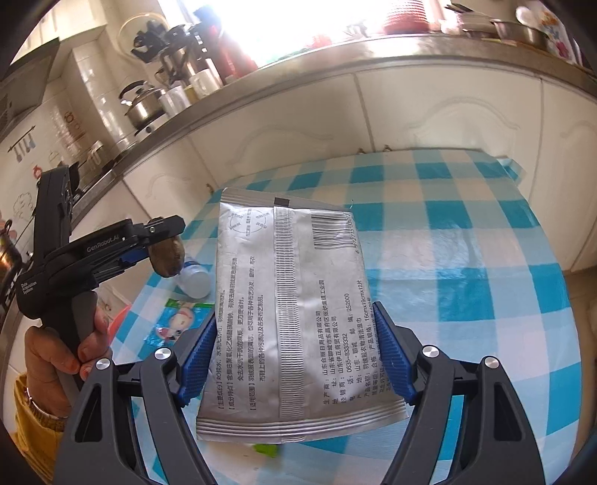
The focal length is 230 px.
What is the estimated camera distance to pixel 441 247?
20.7 centimetres

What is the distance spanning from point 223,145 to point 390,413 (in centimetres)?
54.8

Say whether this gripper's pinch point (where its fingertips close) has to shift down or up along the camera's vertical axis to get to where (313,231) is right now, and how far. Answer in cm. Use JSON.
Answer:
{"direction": "up", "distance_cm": 4.6}

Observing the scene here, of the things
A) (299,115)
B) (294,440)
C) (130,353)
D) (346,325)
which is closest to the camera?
(294,440)

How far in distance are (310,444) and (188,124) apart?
58.4 cm

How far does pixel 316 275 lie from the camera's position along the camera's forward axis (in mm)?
115

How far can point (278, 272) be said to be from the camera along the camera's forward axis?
4.39 inches

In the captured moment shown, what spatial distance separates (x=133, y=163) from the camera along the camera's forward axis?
0.55 meters

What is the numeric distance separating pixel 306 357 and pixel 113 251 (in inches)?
5.81

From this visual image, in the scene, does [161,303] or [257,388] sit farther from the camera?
[161,303]

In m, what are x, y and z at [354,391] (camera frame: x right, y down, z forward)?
(0.024, 0.063, 0.085)

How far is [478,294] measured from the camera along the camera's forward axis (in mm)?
156

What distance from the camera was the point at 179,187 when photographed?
1.990ft

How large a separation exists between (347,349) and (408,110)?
40.9 cm

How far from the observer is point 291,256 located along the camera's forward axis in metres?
0.12

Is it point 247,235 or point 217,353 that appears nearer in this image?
point 217,353

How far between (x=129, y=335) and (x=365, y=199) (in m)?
0.41

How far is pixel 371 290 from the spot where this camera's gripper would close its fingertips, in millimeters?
98

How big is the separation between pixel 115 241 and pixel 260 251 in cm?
10.9

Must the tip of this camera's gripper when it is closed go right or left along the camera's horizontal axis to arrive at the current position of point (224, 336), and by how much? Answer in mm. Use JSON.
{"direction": "left", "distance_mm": 33}

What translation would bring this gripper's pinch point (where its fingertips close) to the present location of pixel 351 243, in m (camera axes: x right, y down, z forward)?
(0.029, -0.039, 0.005)

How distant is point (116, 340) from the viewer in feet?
0.86

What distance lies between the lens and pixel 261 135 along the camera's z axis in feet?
1.44

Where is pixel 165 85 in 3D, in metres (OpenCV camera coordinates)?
(-0.640, -0.769, 0.752)

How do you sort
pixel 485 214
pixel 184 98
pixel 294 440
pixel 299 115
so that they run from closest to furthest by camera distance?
pixel 294 440, pixel 485 214, pixel 299 115, pixel 184 98

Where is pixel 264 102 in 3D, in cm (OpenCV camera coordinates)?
(-6.9, -28.1, 38.1)
